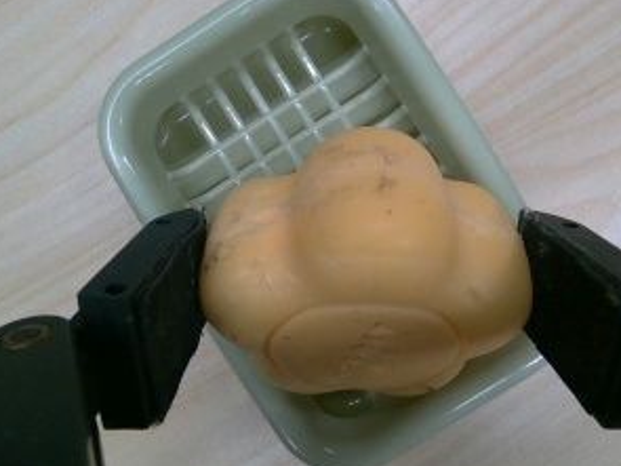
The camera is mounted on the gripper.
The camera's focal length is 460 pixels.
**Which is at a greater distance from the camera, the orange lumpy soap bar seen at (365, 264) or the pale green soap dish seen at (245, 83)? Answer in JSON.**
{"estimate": "pale green soap dish"}

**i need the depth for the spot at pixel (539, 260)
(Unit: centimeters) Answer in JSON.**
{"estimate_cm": 8.7}

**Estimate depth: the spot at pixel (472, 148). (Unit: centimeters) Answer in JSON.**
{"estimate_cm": 12.0}

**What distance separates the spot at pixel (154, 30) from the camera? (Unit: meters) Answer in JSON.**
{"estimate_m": 0.152}

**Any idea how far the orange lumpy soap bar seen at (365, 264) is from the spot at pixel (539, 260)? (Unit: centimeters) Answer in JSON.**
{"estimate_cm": 4.0}

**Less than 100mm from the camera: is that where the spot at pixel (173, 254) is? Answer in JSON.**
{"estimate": true}

